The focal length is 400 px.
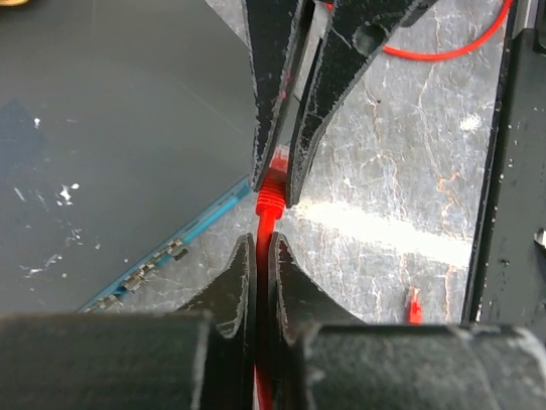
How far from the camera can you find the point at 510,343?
1.31 inches

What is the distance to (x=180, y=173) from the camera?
31.1 centimetres

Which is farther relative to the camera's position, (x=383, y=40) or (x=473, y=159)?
(x=473, y=159)

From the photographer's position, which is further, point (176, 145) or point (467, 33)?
point (467, 33)

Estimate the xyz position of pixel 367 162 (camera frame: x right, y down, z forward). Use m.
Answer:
(0.087, -0.039, 0.367)

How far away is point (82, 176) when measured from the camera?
30.6 cm

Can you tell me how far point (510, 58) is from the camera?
401 mm

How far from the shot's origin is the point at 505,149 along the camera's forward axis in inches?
14.82

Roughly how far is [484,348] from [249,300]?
2.31 inches

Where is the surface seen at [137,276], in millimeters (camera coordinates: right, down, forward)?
(-107, 56, 312)

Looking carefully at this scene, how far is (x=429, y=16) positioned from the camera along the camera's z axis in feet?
1.329

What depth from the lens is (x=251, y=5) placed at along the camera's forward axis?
10.4 cm

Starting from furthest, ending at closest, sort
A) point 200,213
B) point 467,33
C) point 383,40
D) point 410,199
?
point 467,33 → point 410,199 → point 200,213 → point 383,40

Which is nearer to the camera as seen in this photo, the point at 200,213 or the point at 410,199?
the point at 200,213

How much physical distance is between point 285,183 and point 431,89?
11.61 inches

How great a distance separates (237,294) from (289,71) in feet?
0.233

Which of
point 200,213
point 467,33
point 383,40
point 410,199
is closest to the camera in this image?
point 383,40

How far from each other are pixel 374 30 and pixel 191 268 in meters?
0.274

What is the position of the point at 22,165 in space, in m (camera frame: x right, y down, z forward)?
(-0.197, -0.031, 0.305)

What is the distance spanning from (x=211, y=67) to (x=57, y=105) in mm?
129

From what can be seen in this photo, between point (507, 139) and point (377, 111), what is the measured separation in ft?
0.423

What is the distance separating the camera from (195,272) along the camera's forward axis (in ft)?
1.107

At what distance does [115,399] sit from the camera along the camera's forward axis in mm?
30
